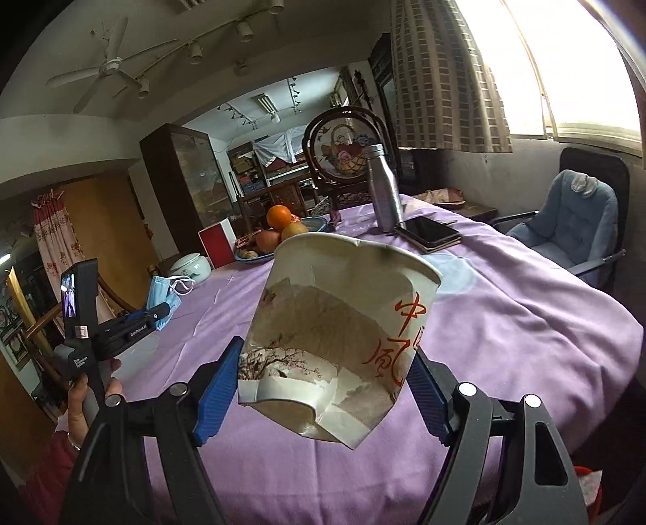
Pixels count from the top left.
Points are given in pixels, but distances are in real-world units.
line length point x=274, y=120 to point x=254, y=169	4 ft
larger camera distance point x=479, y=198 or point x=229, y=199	point x=229, y=199
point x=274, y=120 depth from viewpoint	13 ft
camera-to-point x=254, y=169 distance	16 ft
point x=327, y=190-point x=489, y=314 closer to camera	point x=489, y=314
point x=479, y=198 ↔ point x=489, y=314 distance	5 ft
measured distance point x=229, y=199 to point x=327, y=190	11 ft
